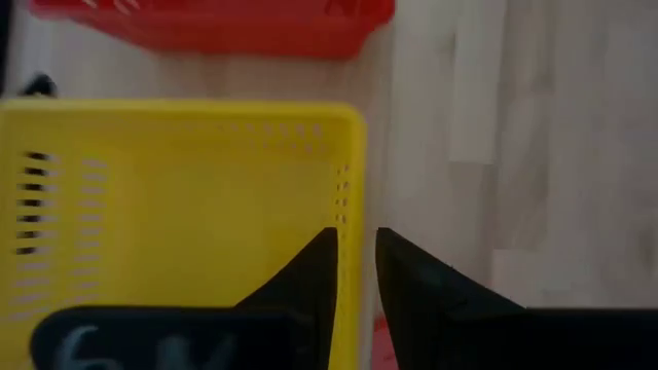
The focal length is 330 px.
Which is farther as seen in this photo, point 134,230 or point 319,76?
point 319,76

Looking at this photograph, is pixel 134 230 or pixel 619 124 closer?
pixel 134 230

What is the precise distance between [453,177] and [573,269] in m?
0.137

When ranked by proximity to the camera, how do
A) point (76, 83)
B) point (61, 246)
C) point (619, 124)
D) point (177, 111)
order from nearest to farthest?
point (177, 111), point (61, 246), point (619, 124), point (76, 83)

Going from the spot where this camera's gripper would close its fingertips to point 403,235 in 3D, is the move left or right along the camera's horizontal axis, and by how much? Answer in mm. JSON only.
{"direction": "right", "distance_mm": 59}

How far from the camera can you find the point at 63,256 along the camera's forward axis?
0.168 m

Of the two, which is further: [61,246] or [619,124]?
[619,124]

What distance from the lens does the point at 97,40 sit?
356mm

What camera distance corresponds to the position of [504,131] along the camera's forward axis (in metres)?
0.315

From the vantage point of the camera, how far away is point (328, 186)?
17.9cm

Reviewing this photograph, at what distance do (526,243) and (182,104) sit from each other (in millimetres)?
311

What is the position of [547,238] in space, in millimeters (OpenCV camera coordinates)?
(201, 47, 307)

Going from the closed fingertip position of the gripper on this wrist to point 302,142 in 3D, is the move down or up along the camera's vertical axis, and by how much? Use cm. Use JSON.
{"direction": "up", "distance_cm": 4.1}

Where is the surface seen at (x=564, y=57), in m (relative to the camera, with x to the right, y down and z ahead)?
(0.223, -0.125, 0.315)

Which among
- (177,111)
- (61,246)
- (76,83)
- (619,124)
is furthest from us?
(76,83)

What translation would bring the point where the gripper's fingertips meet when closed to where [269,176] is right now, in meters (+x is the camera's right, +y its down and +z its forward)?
(-0.044, -0.026, 0.073)

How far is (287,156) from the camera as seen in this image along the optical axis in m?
0.179

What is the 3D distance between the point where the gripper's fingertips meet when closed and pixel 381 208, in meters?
0.215

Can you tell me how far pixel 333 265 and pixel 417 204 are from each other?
25.0 centimetres

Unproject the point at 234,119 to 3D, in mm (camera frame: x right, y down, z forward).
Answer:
(-39, -28, 136)

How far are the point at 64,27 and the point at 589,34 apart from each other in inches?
21.30

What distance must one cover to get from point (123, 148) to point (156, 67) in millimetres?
212

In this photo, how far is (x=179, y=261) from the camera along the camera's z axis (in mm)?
184

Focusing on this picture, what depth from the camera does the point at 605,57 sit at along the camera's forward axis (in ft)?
1.022

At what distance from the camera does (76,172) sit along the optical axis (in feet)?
0.563

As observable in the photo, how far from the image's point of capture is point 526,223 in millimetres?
309

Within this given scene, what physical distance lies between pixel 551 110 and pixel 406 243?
30.3cm
